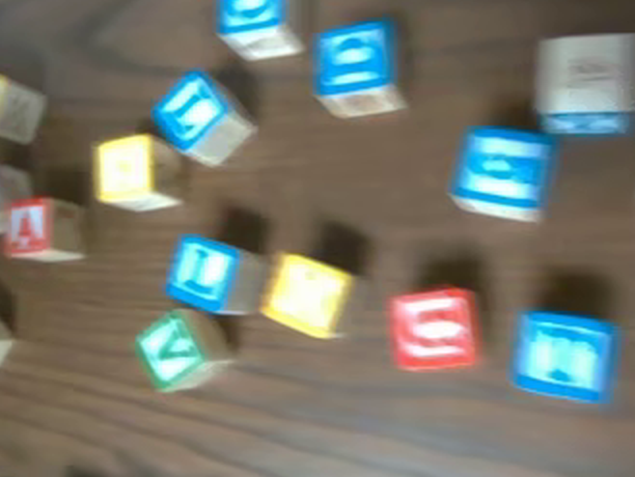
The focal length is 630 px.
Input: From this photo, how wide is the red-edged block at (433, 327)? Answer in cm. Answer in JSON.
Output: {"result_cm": 3.3}
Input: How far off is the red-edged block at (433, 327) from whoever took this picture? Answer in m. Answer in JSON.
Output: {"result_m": 0.253}
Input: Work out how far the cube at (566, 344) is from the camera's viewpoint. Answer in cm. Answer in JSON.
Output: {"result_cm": 23.5}
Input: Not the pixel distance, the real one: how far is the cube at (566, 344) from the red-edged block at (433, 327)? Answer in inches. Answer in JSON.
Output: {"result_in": 2.0}
